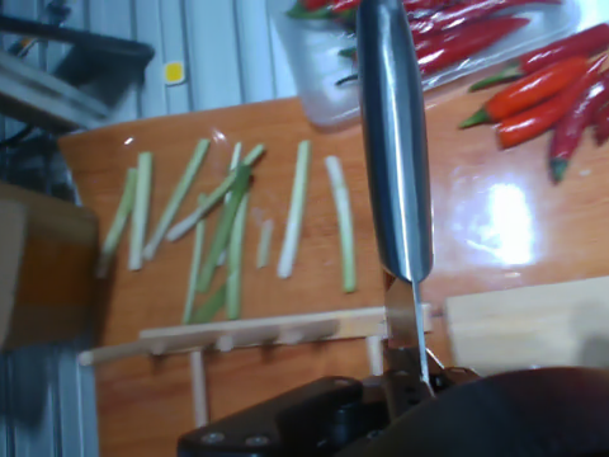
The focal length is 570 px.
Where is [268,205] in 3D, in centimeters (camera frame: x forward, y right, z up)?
(43.0, -2.7, 1.8)

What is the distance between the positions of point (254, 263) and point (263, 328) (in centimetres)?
5.2

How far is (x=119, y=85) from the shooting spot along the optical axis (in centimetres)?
47.6

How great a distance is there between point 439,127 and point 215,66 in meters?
0.184

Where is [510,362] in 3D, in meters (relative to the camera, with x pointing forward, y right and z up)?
(0.361, 0.130, -0.084)

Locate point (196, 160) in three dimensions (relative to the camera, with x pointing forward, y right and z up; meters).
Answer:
(0.443, -0.084, 0.052)

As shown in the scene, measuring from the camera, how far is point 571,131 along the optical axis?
1.216 feet

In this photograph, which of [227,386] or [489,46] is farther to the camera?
[227,386]

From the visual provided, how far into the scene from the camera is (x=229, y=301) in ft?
1.398

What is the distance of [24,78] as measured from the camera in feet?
1.264

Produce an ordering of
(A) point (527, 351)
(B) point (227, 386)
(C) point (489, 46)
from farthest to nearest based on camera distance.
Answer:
(B) point (227, 386) > (C) point (489, 46) > (A) point (527, 351)

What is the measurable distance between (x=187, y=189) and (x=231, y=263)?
6.9cm

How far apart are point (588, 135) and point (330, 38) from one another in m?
0.191

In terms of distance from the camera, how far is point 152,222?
45.1 centimetres

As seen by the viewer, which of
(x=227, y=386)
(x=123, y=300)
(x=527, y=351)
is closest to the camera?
(x=527, y=351)

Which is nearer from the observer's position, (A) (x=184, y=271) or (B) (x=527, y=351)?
(B) (x=527, y=351)

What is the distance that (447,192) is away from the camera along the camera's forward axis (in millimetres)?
399

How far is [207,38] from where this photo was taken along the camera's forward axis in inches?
18.18

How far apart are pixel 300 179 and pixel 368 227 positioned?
0.061 m

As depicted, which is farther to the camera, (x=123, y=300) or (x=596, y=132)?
(x=123, y=300)

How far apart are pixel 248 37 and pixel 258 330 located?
0.228 meters

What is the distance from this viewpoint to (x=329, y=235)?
0.416 meters

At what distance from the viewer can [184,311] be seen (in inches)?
17.21
